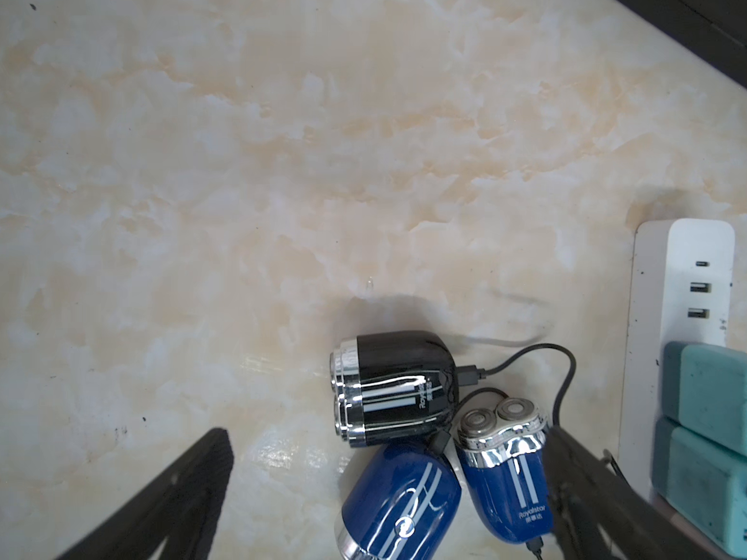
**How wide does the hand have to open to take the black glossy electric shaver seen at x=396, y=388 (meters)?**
The black glossy electric shaver seen at x=396, y=388: about 0.065 meters.

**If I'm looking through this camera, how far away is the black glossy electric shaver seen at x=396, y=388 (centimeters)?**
Around 16.9 centimeters.

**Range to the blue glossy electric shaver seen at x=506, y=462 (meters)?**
Around 0.171 meters.

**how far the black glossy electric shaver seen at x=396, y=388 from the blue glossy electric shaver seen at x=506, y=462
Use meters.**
My estimate is 0.070 meters.

